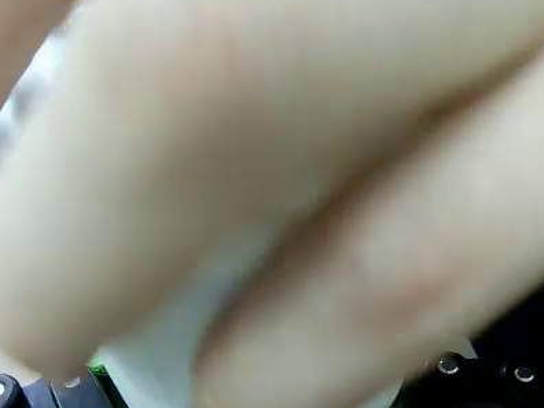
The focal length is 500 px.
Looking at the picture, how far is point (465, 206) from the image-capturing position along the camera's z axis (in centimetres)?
5.9

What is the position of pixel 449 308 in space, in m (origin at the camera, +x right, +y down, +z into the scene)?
(0.023, 0.014, 0.062)

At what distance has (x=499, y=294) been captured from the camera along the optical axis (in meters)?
0.063

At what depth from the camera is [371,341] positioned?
0.205 feet

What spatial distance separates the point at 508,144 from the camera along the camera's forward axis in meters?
0.059

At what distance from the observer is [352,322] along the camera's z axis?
0.062 metres

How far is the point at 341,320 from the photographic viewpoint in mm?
61

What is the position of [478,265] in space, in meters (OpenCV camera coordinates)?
(0.027, 0.008, 0.061)

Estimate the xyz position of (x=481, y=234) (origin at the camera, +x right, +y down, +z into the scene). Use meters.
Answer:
(0.026, 0.004, 0.060)

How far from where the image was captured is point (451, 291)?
61 millimetres

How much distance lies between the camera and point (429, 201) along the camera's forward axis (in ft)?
0.194

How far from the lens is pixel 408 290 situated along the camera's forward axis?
61 mm
